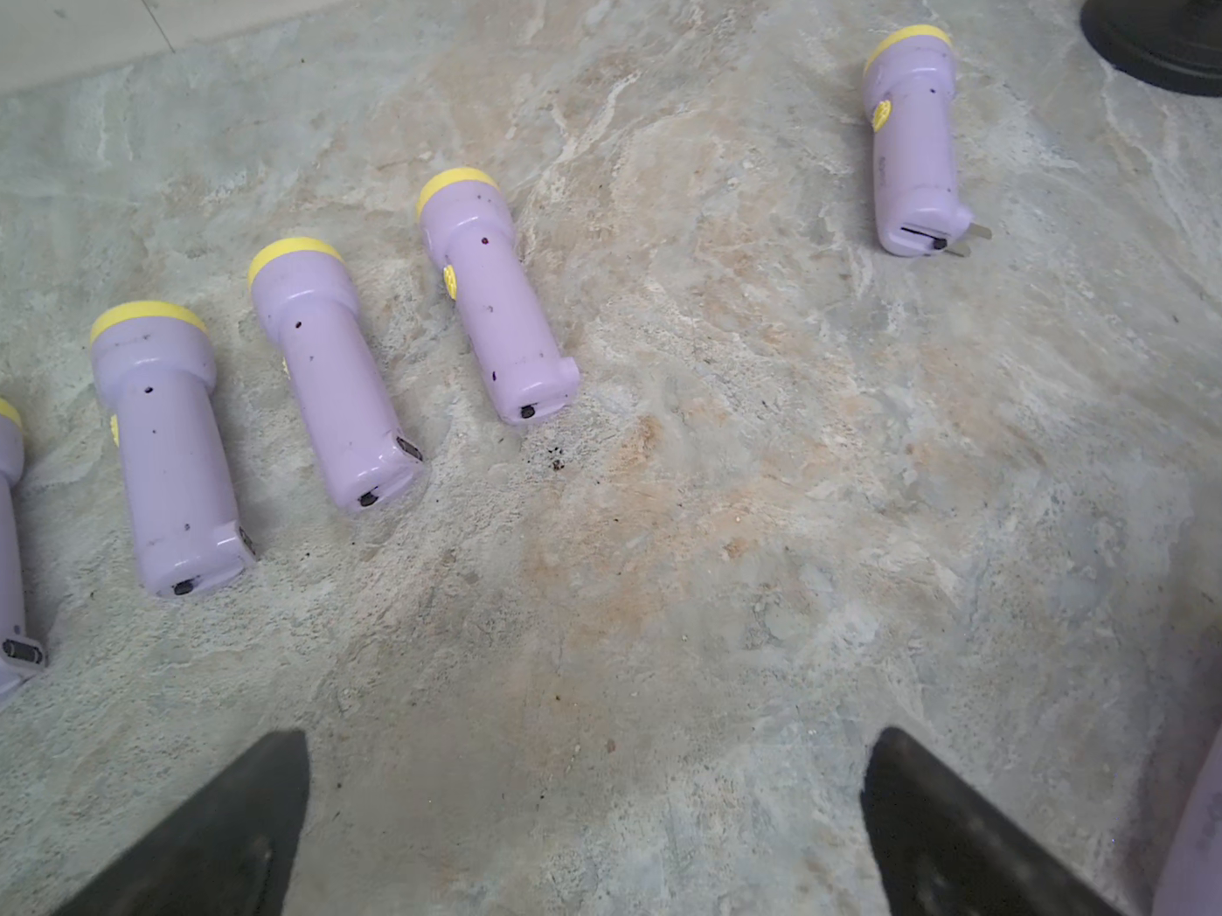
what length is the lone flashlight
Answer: 124mm
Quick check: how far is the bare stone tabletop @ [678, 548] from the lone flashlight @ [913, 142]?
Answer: 226mm
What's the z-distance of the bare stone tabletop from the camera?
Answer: 242mm
